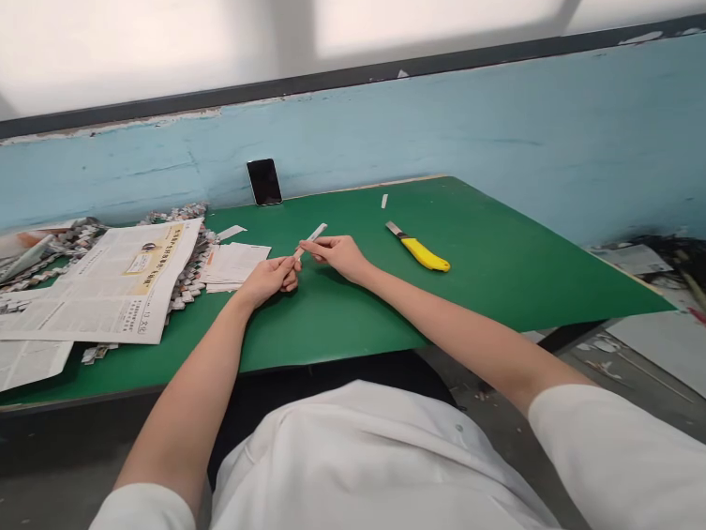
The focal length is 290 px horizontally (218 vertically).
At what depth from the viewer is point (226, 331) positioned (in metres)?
0.41

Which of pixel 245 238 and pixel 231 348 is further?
pixel 245 238

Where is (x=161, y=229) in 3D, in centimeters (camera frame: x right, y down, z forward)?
(-47.0, -11.6, 62.5)

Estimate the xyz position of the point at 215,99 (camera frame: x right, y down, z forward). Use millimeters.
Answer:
(-304, -501, 568)

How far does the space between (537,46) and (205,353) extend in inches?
43.22

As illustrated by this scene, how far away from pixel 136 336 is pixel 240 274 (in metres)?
0.24

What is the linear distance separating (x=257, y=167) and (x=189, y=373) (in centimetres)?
67.5

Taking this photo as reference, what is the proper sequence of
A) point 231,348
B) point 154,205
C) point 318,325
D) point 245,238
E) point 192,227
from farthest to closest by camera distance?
point 154,205 → point 245,238 → point 192,227 → point 318,325 → point 231,348

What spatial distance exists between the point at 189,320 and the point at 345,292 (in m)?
0.30

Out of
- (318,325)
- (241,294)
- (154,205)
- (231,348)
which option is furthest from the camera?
(154,205)

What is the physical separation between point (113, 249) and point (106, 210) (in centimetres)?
28.0

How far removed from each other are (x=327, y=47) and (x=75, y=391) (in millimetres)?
976

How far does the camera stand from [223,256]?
612 mm

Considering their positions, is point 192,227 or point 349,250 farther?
point 192,227

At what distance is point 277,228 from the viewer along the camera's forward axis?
2.362 ft

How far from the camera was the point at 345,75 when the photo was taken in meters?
0.64

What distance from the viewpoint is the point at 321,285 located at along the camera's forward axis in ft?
1.87

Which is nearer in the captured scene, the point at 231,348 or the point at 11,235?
the point at 231,348

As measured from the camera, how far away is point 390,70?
2.197ft

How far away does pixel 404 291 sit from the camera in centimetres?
49.4

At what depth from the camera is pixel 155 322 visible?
444 millimetres

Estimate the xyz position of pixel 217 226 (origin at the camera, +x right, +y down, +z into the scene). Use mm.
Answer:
(-358, -136, 709)

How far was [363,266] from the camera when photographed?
1.704 ft
